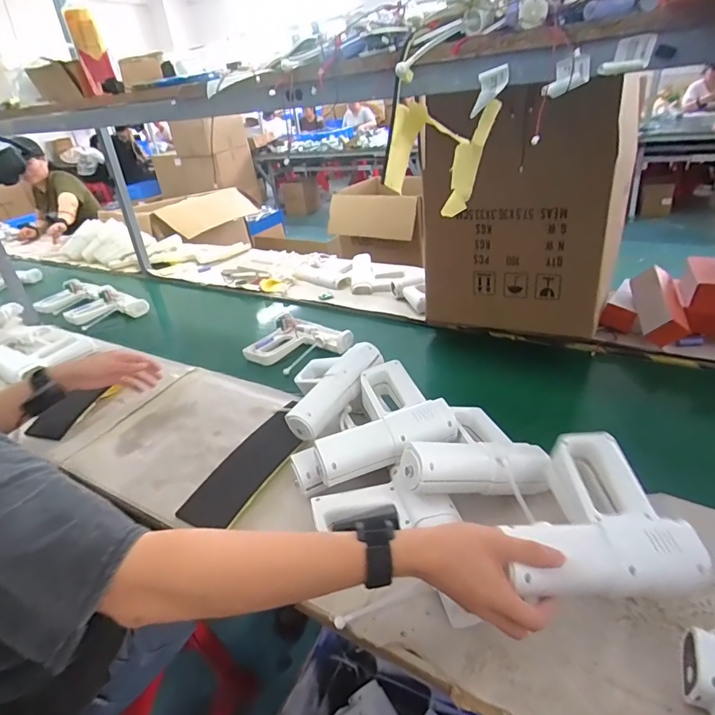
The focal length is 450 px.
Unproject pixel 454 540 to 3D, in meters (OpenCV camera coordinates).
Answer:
(0.088, 0.165, 0.401)

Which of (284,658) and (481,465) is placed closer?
(481,465)

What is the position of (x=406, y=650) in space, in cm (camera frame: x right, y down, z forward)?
(5.3, 32.2, 49.0)

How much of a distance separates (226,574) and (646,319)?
0.909 meters

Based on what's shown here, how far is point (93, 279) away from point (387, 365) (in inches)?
59.71

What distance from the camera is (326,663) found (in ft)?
3.121

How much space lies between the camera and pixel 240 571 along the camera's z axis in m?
0.377

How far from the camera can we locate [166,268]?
1.617 meters

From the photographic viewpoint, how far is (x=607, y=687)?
1.437 feet

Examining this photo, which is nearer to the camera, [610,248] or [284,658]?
[610,248]

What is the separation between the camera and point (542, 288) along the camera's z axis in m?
0.863

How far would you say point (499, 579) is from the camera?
402mm

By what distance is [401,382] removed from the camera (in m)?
0.725

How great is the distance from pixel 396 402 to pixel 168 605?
1.489ft

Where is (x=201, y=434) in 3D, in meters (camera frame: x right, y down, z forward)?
(-0.292, 0.143, 0.831)

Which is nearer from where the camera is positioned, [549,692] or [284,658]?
[549,692]

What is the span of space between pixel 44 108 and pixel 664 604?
4.447ft

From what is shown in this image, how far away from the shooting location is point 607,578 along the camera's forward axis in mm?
422

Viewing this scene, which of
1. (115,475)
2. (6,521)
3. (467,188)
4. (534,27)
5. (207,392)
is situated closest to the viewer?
(6,521)

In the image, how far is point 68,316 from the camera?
1348 mm

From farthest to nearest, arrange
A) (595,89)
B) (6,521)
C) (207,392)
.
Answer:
(207,392), (595,89), (6,521)

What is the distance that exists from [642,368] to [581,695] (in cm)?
73.0

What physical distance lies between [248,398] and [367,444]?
0.357m
